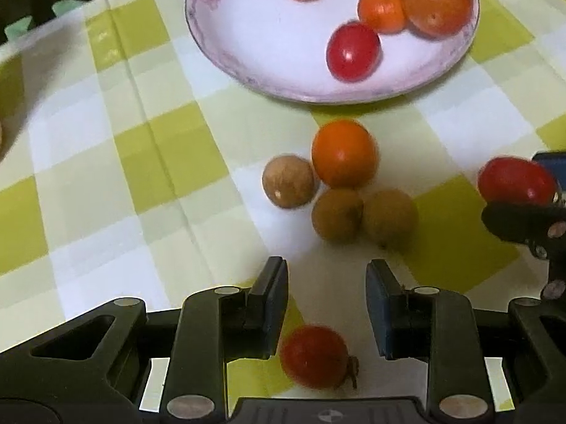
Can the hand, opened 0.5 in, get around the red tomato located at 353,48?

no

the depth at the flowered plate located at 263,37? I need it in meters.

around 0.278 m

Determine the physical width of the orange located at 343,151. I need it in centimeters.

around 3.2 cm

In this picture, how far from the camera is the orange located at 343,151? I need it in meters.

around 0.220 m

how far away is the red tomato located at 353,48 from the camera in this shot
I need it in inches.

around 9.6 in

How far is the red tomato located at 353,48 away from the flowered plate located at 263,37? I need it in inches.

around 2.6 in

